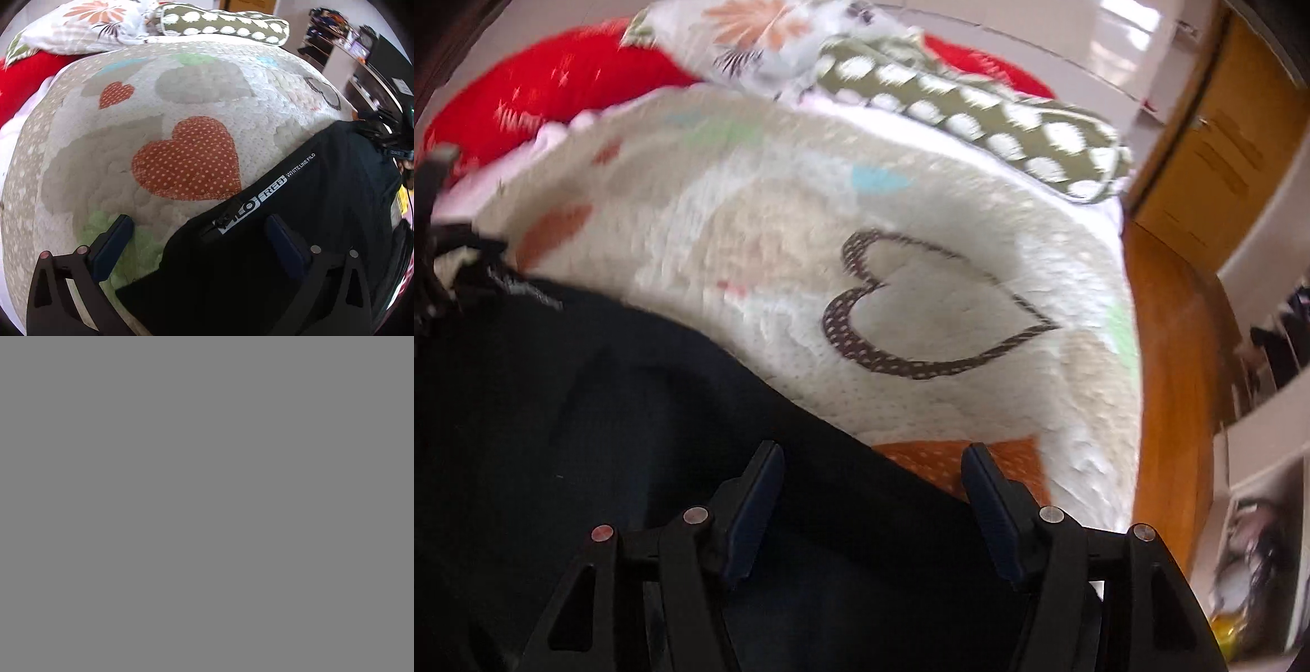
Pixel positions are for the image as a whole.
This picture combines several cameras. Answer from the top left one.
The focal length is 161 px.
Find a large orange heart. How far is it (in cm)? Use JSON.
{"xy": [189, 164], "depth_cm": 13.0}
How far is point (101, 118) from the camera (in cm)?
14.7
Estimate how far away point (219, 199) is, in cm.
11.8
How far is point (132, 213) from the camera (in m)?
0.108
